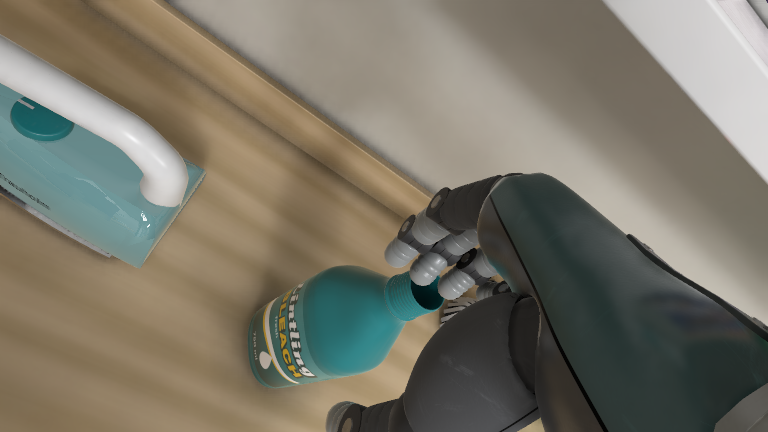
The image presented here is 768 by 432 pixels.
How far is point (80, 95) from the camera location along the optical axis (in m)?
0.310

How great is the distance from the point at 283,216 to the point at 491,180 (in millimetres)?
415

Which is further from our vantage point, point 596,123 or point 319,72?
point 319,72

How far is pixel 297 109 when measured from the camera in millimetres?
526

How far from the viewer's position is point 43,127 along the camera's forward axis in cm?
34.4

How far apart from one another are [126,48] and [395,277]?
1.453 ft

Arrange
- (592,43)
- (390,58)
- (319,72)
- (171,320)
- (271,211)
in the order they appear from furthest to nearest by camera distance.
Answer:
(271,211), (319,72), (390,58), (171,320), (592,43)

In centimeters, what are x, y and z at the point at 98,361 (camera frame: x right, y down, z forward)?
(-25.2, 12.9, 37.4)

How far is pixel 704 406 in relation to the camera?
0.061 meters

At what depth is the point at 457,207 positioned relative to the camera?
0.536 feet

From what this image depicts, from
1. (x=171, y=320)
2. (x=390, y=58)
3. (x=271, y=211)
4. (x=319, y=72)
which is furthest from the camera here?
(x=271, y=211)

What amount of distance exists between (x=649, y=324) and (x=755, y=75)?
0.123 m

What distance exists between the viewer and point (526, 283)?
10.0 centimetres

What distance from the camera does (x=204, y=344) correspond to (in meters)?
0.426

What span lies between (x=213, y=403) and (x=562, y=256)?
1.363 feet

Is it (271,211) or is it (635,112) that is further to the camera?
(271,211)

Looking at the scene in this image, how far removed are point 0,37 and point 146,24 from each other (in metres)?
0.211

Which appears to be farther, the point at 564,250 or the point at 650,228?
the point at 650,228

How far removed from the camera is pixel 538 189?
0.400 ft

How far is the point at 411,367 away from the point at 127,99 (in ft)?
1.534

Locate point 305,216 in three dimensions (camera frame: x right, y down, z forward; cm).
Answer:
(-10.2, 0.1, 54.8)

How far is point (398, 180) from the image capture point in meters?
0.577

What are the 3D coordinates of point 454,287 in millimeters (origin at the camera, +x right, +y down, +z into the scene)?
(36, 36, 214)
